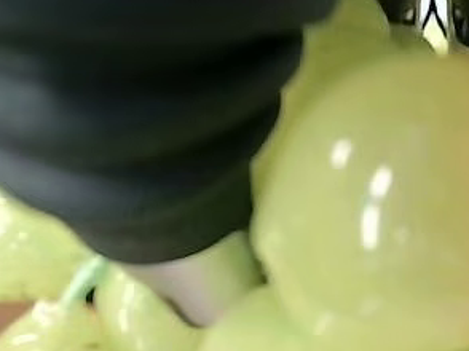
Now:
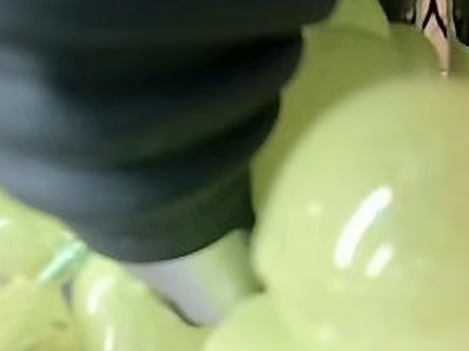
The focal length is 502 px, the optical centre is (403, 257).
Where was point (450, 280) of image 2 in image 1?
moved
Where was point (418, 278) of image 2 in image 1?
moved
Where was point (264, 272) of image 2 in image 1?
moved
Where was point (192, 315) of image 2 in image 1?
on the gripper
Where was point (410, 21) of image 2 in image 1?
on the gripper
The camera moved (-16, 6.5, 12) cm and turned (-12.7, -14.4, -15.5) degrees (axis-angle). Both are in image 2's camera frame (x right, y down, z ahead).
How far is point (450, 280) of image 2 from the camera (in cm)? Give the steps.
Match in image 1: it moved, so can't triangulate
Estimated depth ≈ 6.2 cm
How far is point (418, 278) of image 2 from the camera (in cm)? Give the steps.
Match in image 1: it moved, so can't triangulate
Estimated depth ≈ 6.1 cm
